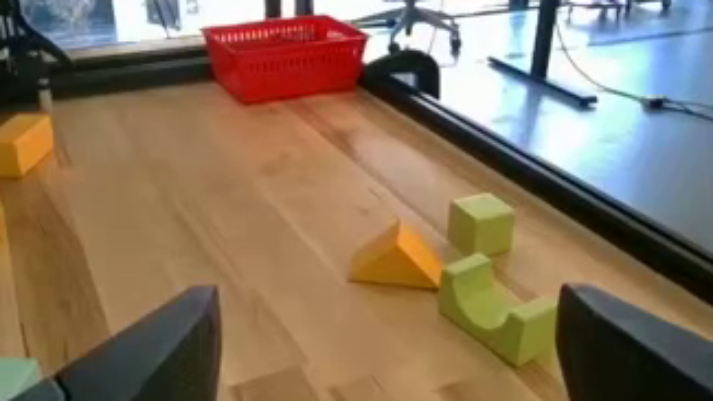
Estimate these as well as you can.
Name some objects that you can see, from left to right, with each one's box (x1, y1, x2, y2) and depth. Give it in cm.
red plastic basket: [202, 15, 366, 103], 71.2 cm
orange triangle block: [351, 221, 441, 289], 42.1 cm
light green block: [439, 254, 557, 366], 39.1 cm
green cube block: [448, 193, 513, 254], 44.4 cm

